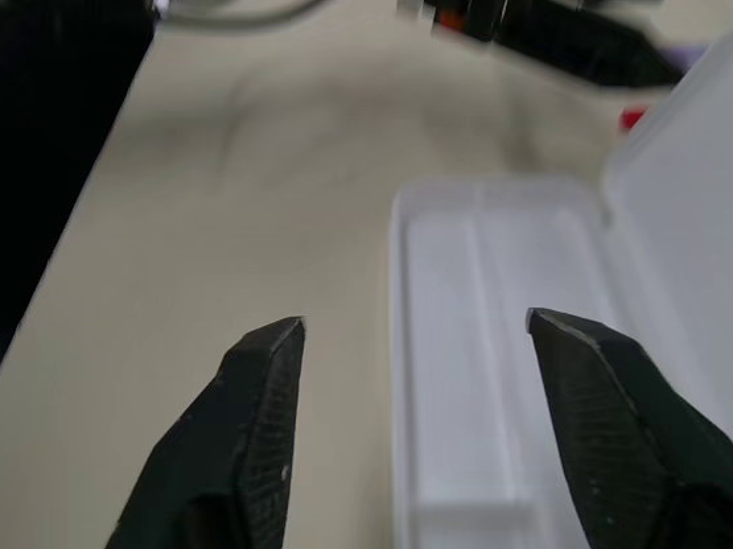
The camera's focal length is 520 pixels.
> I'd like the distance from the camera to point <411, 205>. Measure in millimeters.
254 mm
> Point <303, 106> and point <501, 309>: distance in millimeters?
177 mm
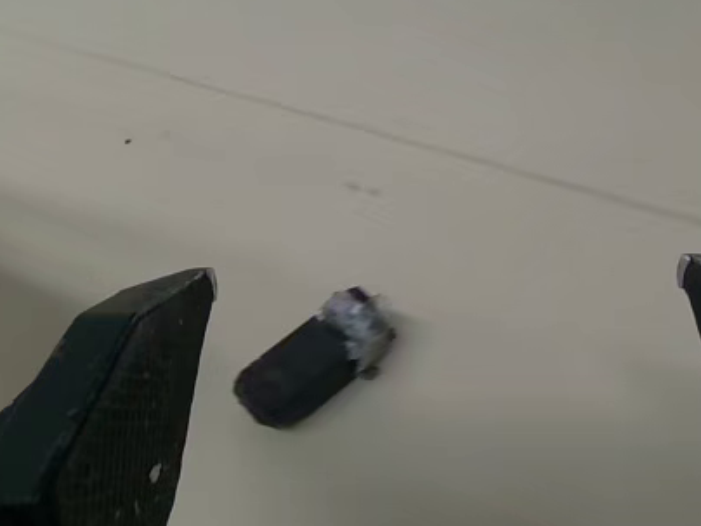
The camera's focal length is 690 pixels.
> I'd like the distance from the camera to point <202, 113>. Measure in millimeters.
249 mm
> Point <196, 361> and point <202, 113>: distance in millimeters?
170 mm
